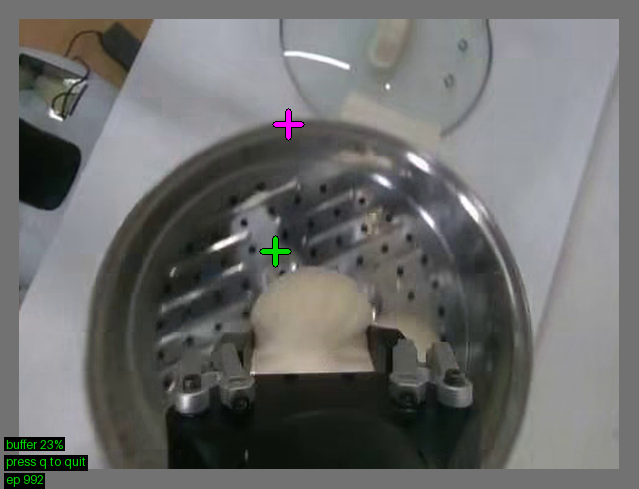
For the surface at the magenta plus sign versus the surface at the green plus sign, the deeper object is the surface at the green plus sign.
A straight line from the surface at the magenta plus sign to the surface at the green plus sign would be 106 mm long.
